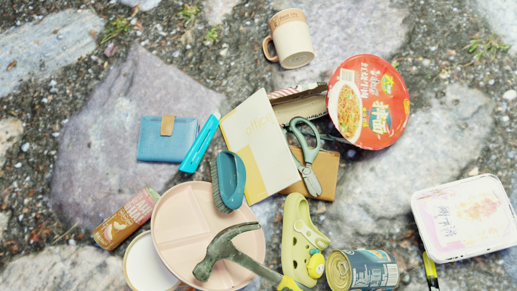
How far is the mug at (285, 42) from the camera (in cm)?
83.6
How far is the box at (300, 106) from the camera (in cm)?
79.7
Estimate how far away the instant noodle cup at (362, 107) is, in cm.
75.6
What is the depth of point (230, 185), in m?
0.72
